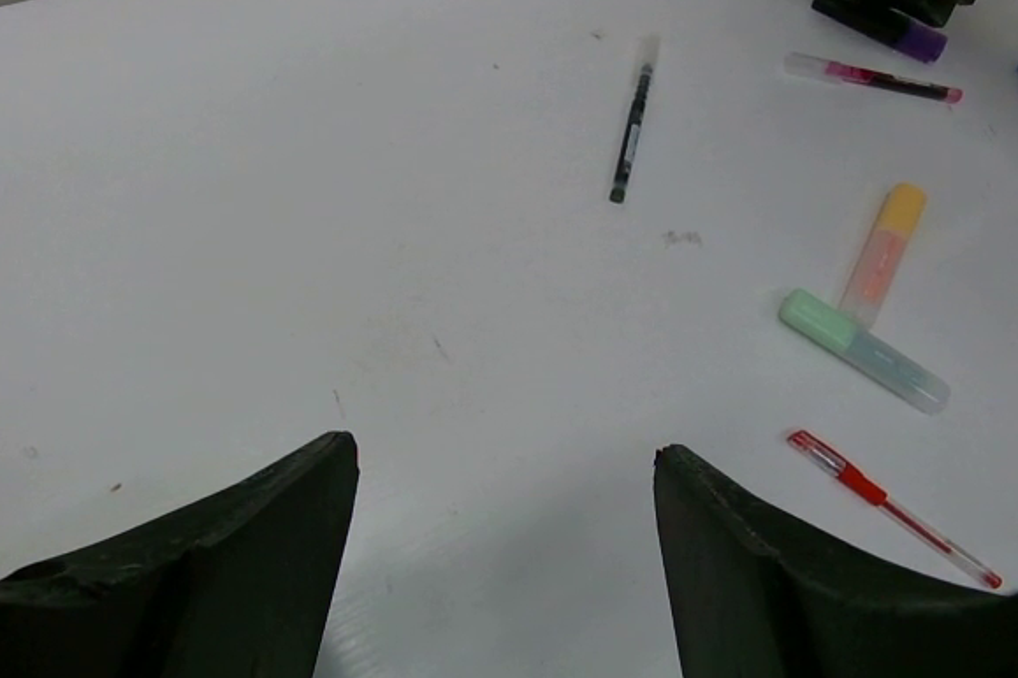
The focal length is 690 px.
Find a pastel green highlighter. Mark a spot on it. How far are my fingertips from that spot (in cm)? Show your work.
Where the fingertips would meet: pixel (501, 453), depth ≈ 14.9 cm
Pastel green highlighter: pixel (804, 313), depth ≈ 42.8 cm
Ahead = object depth − fingertip depth = 42.8 − 14.9 = 27.9 cm
Right of the fingertips ≈ 17.7 cm
Down from the fingertips ≈ -5.6 cm
Distance = √(ahead² + right² + down²) = √(27.9² + 17.7² + (-5.6)²) = 33.5 cm
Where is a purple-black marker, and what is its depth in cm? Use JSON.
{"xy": [887, 27], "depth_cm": 51.5}
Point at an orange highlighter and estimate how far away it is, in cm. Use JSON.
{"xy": [902, 211], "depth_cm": 46.6}
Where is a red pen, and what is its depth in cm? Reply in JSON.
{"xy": [828, 459], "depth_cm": 41.1}
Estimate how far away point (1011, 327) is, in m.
0.468
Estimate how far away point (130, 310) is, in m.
0.377
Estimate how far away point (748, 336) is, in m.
0.433
